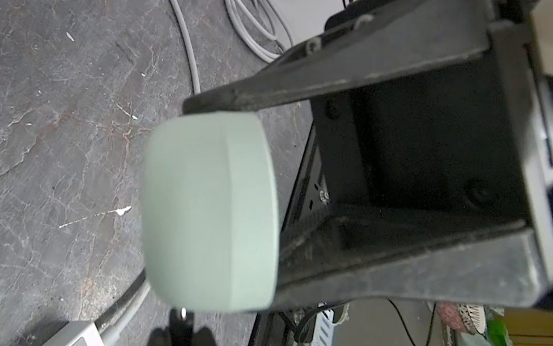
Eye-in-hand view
Which is at a greater distance from the camera, the spot at 223,167 or the spot at 352,182? Reply in plain English. Answer: That would be the spot at 352,182.
Please give distance of the spot at 498,229 from the spot at 73,68. Reply in plain English. Answer: Somewhere around 0.299 meters.
Tell me the distance between the camera and the spot at 96,239. Reply in plain English. Answer: I'd say 0.280 meters.
Work out how far the spot at 73,68 is from the camera's viewpoint. Reply in plain English. Answer: 0.289 meters or so.
Would you say the spot at 466,67 or the spot at 16,324 is farther from the camera? Reply in plain English. Answer: That would be the spot at 16,324.
Next, the distance between the spot at 16,324 and the spot at 466,67. Reply in plain English. Answer: It's about 0.266 meters.
Depth estimate for the spot at 498,229, please. Reply in plain English. Answer: Estimated at 0.120 meters.
